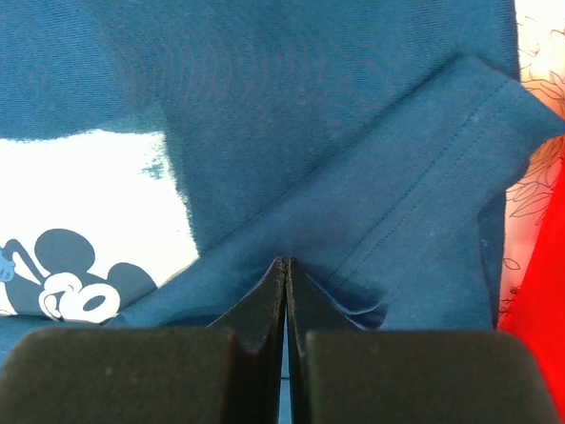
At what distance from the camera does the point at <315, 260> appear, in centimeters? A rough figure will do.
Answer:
16 centimeters
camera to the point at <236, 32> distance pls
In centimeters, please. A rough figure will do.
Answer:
13 centimeters
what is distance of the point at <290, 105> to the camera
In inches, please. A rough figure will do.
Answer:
5 inches
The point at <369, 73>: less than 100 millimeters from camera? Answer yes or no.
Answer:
no
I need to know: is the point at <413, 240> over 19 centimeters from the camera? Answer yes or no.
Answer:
no
